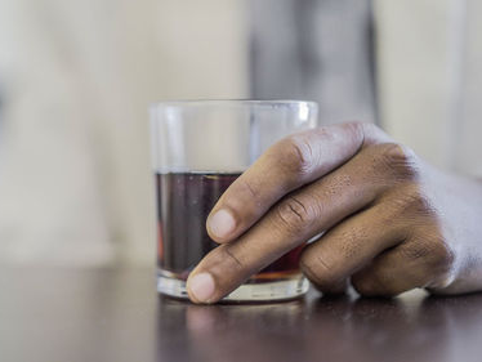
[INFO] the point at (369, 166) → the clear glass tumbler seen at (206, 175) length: 7.4 centimeters
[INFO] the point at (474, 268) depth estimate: 57.4 centimeters
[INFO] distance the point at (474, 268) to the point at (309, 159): 11.6 centimeters
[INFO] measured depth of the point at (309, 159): 51.8 centimeters
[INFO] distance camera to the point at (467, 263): 56.6 centimeters
